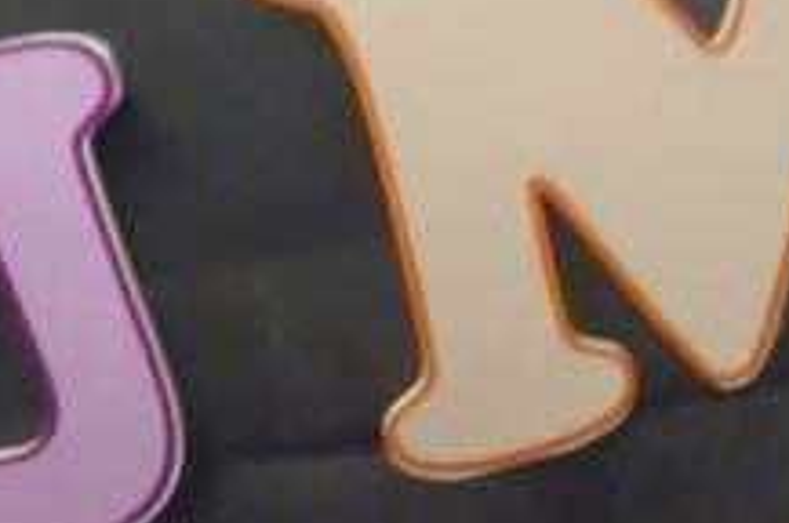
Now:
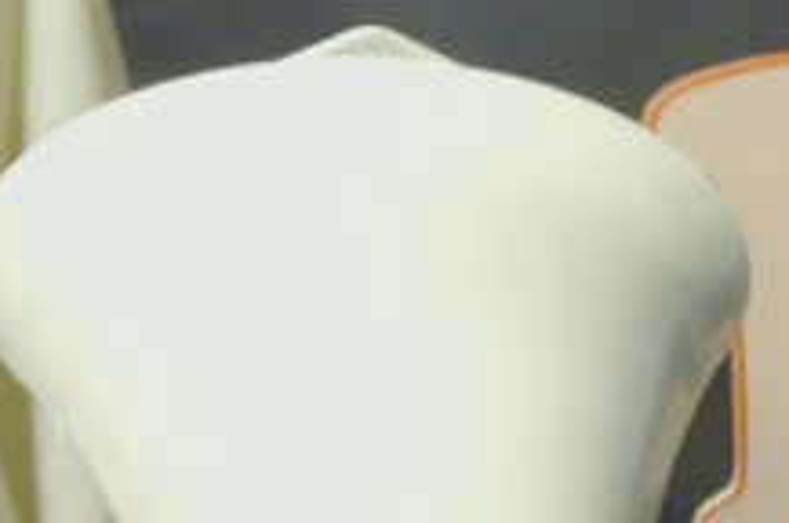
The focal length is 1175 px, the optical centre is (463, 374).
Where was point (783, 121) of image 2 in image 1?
out of view
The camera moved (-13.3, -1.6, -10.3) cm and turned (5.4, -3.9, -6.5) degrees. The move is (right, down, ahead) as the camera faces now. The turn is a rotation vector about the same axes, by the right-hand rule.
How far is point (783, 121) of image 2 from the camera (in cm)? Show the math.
Same point in image 1: out of view, so can't triangulate
Depth: about 60.0 cm
